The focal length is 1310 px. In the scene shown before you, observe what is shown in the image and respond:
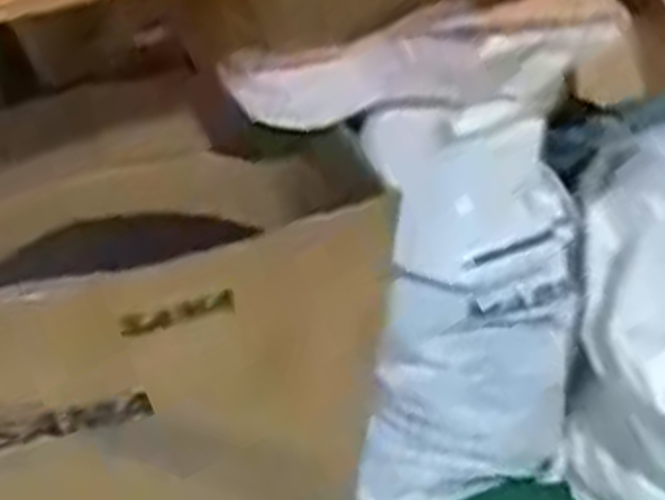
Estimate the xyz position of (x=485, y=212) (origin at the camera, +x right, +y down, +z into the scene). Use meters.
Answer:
(0.172, -0.043, 1.475)

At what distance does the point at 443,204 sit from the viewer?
4.710ft

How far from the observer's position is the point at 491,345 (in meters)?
1.516

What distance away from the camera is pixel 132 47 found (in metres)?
1.321

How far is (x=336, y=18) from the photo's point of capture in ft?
4.530

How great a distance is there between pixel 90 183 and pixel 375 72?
0.316m

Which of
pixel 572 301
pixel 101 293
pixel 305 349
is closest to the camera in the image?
pixel 101 293

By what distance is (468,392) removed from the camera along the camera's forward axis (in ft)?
5.113

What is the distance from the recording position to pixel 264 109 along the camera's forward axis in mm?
1268

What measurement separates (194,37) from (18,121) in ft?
0.658

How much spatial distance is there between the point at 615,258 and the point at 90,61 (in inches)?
25.43

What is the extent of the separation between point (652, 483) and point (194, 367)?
0.687m

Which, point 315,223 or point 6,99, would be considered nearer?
point 315,223

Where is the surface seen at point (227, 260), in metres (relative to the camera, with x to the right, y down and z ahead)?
(-0.091, 0.009, 1.137)

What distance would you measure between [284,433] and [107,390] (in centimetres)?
22.3

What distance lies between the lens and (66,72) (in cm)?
131.1

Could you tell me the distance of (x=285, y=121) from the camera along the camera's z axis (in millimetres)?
1278

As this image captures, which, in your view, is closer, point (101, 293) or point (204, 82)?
point (101, 293)

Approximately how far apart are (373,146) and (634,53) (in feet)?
1.784

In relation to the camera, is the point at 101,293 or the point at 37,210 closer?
the point at 101,293

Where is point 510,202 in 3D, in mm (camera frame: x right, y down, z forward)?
(202, -54, 1486)

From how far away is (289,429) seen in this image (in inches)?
52.91

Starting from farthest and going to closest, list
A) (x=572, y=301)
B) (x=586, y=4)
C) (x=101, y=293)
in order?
1. (x=572, y=301)
2. (x=586, y=4)
3. (x=101, y=293)
